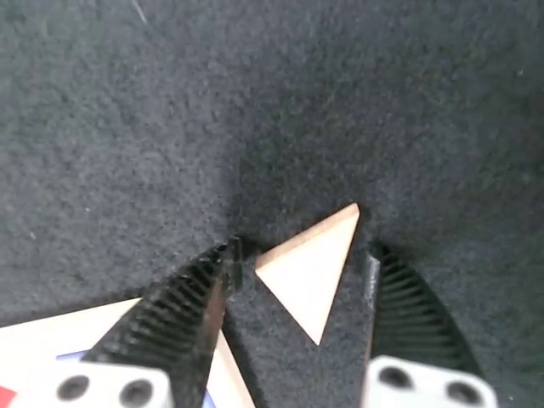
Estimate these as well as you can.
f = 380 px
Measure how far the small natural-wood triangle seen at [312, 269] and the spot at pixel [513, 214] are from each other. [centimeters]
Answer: 5.8 centimeters
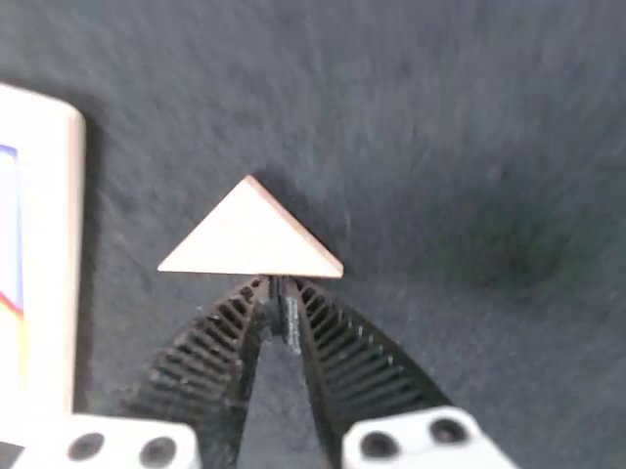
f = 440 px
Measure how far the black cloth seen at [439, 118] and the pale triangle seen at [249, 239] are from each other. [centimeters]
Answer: 5.5 centimeters
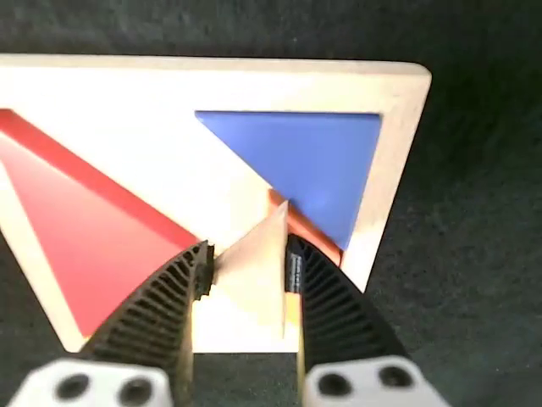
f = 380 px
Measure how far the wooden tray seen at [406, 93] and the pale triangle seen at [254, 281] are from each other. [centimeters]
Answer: 7.3 centimeters
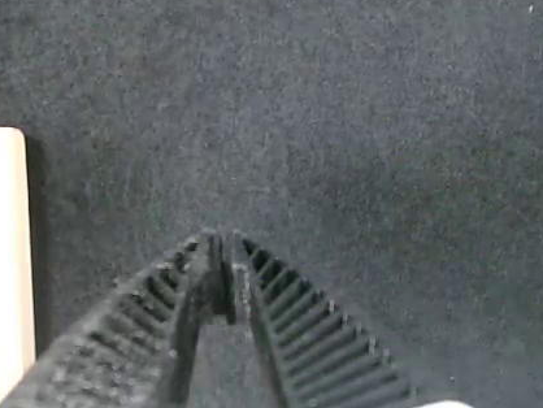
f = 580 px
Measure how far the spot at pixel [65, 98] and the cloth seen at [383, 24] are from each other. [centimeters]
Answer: 9.4 centimeters
